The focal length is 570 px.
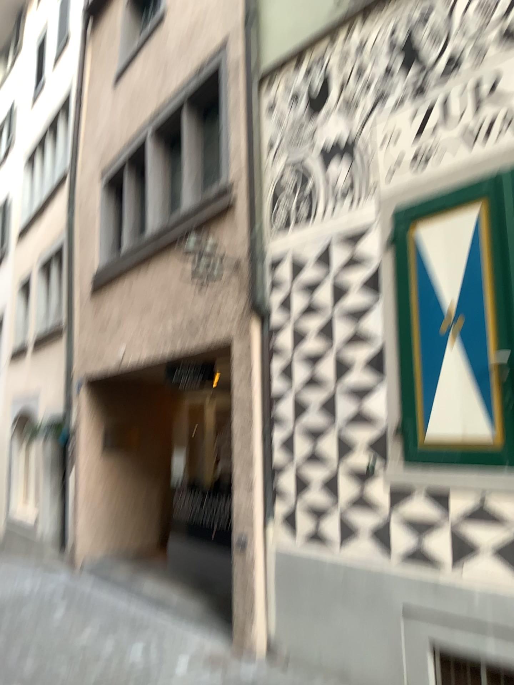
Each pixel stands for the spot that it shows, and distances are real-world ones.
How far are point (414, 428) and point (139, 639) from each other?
288cm

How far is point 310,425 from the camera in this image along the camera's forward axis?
403cm

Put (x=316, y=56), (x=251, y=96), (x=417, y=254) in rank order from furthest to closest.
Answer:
(x=251, y=96) > (x=316, y=56) > (x=417, y=254)

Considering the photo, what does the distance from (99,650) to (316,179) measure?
392 cm

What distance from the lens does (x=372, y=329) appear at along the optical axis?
3729 millimetres

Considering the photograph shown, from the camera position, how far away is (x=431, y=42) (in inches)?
140

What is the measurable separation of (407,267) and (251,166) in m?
1.86

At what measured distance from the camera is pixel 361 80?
395 centimetres

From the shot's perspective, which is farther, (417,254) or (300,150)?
(300,150)

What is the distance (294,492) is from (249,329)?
131 centimetres

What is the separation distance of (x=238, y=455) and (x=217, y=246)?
1780 mm

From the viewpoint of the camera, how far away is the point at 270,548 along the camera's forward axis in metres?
4.23

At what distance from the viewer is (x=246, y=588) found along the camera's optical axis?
436 cm

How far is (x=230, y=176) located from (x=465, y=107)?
2.13m

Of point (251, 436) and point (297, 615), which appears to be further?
point (251, 436)

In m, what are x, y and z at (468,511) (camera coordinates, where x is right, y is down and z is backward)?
(1.14, 0.92, -3.11)

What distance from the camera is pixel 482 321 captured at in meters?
3.14

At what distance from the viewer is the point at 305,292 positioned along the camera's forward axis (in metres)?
4.18

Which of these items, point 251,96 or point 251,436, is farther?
point 251,96

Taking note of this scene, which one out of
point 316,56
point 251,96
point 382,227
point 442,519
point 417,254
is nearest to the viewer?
point 442,519

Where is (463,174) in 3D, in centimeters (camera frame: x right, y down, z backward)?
(120, -98, -336)

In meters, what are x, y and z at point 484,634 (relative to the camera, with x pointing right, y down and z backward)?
(1.17, 1.52, -2.96)

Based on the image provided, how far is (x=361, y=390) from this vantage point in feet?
12.3
